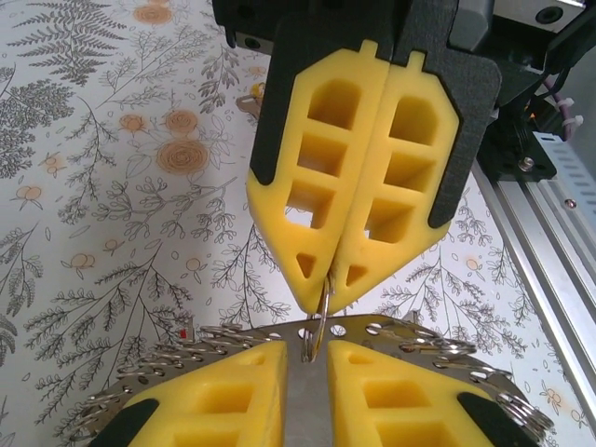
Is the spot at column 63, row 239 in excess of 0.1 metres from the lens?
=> Yes.
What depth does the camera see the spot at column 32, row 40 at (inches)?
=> Around 13.3 inches.
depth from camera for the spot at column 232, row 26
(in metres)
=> Around 0.113 metres.
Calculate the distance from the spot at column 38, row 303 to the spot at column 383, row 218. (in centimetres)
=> Around 21.1 centimetres.
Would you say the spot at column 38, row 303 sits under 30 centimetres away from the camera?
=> Yes.
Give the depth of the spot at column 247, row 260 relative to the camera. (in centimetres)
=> Around 24.5 centimetres.
